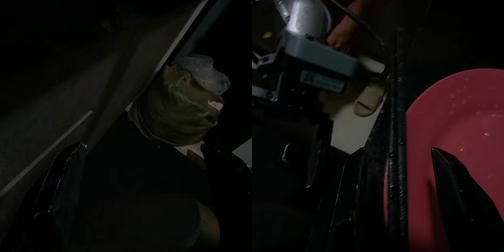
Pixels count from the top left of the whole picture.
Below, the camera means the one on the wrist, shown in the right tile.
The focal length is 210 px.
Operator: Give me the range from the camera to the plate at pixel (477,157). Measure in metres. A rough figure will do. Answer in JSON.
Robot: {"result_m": 0.16}
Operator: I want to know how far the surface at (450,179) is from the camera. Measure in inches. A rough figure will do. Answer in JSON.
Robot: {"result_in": 3}
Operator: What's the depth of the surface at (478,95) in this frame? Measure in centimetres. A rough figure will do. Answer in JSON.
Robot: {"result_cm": 17}
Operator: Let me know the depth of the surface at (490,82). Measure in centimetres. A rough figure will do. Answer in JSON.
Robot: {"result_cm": 17}
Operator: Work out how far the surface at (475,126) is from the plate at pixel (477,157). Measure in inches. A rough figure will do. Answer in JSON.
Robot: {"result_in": 1}
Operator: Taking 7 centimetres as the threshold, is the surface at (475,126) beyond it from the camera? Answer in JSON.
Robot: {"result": true}
